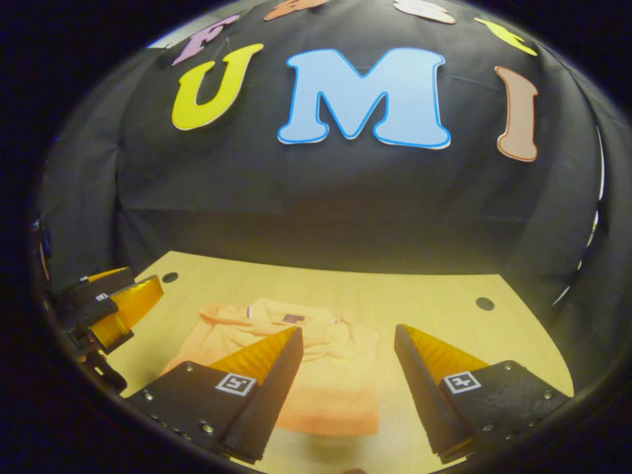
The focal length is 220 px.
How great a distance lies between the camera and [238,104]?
1.252 feet

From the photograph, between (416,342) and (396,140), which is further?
(396,140)

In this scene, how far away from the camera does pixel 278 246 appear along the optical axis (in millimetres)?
520

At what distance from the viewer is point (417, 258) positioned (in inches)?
18.43

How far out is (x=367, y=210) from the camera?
43.2 cm

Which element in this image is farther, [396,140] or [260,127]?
[260,127]

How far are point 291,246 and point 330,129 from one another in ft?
1.038

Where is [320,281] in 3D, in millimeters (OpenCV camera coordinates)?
(8, 119, 489)

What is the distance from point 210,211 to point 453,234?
2.016 ft

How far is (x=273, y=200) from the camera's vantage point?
463 mm

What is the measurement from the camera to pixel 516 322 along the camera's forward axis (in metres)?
0.265

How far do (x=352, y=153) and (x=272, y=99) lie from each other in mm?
236

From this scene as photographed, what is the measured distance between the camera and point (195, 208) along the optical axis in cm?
51.6

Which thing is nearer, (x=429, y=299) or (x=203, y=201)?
(x=429, y=299)

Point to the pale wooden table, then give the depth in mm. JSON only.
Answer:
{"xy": [439, 296], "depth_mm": 405}

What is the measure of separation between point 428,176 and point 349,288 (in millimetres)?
327

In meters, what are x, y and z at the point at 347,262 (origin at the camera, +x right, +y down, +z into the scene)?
(0.076, 0.071, 0.509)

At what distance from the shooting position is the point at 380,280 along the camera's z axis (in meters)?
0.481
